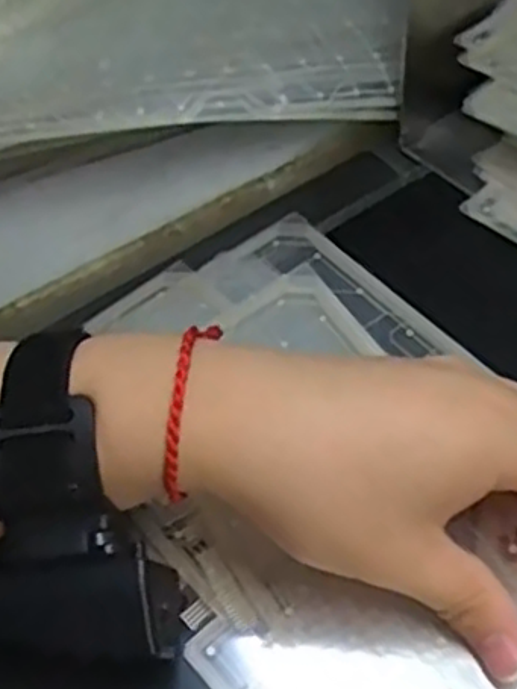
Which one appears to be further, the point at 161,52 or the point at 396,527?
the point at 161,52

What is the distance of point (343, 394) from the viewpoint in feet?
0.893

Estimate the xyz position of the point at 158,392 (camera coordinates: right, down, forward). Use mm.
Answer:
(-30, 14, 269)

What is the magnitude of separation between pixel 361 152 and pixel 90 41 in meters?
0.146

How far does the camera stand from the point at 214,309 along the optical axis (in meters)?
0.397

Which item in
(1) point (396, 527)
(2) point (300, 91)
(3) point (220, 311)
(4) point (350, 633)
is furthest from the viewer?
(2) point (300, 91)

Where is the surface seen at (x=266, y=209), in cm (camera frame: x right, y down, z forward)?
(0.4, -6.6, 44.2)

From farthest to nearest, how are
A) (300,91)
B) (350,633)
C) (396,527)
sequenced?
1. (300,91)
2. (350,633)
3. (396,527)

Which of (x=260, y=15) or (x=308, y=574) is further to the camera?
(x=260, y=15)

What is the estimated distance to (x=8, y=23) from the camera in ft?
1.542

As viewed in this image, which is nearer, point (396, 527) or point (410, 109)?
point (396, 527)

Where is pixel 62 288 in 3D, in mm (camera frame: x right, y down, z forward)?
(-92, -26, 422)

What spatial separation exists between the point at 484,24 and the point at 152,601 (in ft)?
1.029

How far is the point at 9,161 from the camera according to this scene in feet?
1.363

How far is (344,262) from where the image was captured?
0.416m

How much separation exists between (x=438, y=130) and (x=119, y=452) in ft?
0.896

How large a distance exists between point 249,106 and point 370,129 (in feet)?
0.239

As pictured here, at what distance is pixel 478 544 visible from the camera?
314 mm

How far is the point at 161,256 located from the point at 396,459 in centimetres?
20.1

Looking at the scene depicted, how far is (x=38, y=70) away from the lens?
429 mm

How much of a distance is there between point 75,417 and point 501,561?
149 mm

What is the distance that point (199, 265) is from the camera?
42.0 cm

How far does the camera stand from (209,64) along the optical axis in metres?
0.432
